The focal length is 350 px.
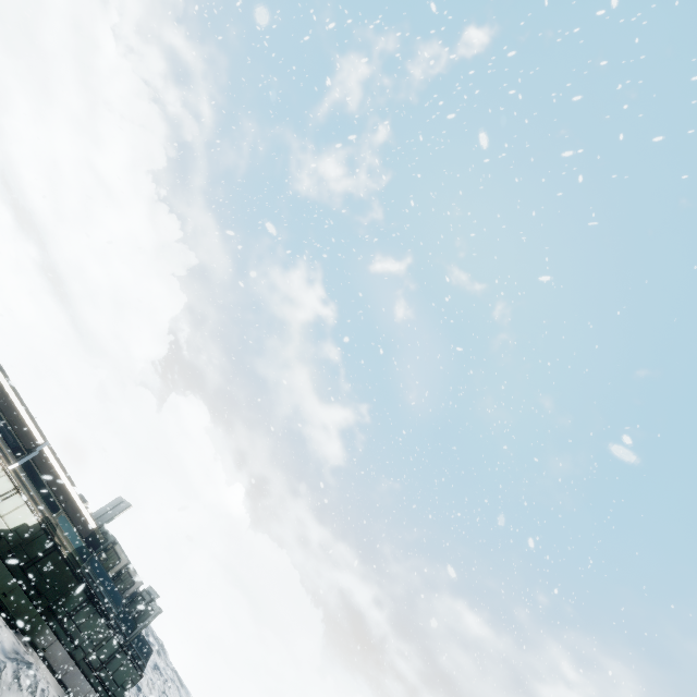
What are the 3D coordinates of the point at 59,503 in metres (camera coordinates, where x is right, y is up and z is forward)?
(-16.06, -8.62, 19.36)

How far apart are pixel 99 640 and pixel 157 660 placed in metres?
29.4

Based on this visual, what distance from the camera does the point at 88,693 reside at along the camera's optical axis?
1850 centimetres

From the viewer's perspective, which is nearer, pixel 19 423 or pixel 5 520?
pixel 5 520

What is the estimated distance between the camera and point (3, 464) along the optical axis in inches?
676

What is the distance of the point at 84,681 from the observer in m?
18.4

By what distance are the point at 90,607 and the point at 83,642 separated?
5.34 ft

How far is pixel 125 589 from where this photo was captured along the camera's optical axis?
71.3ft

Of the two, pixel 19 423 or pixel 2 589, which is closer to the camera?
pixel 2 589

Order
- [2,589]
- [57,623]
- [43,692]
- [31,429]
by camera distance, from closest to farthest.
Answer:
[43,692] < [2,589] < [57,623] < [31,429]

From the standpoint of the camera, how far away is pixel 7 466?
17453mm

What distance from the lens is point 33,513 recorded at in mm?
17734

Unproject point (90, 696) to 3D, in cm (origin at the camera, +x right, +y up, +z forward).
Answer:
(-1371, -1852, 1855)

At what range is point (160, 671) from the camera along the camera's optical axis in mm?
37469

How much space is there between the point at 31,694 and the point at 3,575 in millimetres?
5312

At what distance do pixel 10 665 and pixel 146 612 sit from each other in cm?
859

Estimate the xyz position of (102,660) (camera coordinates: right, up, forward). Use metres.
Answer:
(-13.43, -17.07, 19.06)

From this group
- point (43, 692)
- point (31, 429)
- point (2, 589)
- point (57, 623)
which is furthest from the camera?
point (31, 429)

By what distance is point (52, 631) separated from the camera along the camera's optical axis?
17.8 metres

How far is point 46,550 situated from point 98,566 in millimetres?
2865

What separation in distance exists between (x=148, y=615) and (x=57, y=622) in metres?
5.06

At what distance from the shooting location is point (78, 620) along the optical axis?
730 inches

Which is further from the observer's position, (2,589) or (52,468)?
(52,468)
